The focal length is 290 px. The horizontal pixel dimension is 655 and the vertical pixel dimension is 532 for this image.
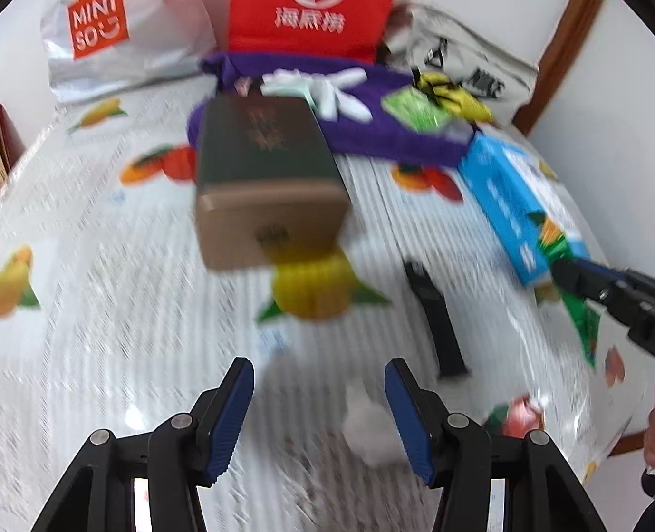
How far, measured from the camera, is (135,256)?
16.2 cm

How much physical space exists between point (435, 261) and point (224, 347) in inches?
6.45

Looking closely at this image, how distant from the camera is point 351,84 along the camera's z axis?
0.309 meters

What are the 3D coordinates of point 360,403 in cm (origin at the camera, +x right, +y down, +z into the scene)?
(1.9, 7.5, 14.7)

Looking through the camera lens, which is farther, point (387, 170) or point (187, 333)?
point (387, 170)

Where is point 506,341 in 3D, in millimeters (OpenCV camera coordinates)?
(141, 56, 192)

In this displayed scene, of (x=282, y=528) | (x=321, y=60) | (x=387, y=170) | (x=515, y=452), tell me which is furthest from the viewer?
(x=321, y=60)

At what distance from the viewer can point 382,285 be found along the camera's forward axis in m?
0.193

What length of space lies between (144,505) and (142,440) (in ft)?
0.271

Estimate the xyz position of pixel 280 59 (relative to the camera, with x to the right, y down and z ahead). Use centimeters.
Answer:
(-6.1, -28.5, 32.3)

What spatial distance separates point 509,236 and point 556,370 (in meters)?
0.134

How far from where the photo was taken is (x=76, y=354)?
118 millimetres

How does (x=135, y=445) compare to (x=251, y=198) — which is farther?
(x=251, y=198)

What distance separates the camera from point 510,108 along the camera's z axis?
44.0 centimetres

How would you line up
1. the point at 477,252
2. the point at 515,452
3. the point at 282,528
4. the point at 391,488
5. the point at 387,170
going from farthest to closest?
1. the point at 387,170
2. the point at 477,252
3. the point at 391,488
4. the point at 282,528
5. the point at 515,452

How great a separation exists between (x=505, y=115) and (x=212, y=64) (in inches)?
21.06

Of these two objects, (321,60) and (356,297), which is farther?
(321,60)

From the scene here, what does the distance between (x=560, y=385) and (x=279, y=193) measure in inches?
10.65

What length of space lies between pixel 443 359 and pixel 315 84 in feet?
0.885

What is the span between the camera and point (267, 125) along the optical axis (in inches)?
6.35

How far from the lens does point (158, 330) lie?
5.55 inches

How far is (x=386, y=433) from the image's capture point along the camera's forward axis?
0.459ft

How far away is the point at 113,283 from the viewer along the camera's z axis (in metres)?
0.148
